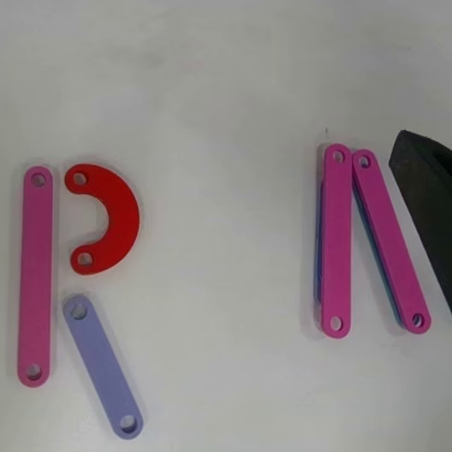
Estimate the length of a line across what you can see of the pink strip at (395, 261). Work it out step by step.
Real span ≈ 13.0 cm
Edge pixels: (358, 150), (419, 333)
Span in the image = √((419 - 358)² + (333 - 150)²) = 193 px
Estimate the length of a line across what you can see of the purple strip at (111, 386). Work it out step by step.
Real span ≈ 9.0 cm
Edge pixels: (72, 295), (133, 438)
Span in the image = √((133 - 72)² + (438 - 295)²) = 155 px
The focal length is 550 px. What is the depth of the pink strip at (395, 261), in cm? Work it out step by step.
Depth = focal length × real span / span in the image = 550 × 13.0 / 193 = 37.0 cm
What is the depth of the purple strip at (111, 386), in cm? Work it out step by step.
Depth = focal length × real span / span in the image = 550 × 9.0 / 155 = 31.9 cm
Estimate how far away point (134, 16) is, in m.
0.389
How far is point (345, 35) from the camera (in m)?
0.422
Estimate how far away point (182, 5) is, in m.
0.399
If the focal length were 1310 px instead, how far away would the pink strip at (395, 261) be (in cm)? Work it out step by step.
Depth = focal length × real span / span in the image = 1310 × 13.0 / 193 = 88.2 cm
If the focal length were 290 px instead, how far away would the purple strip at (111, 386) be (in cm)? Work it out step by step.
Depth = focal length × real span / span in the image = 290 × 9.0 / 155 = 16.8 cm
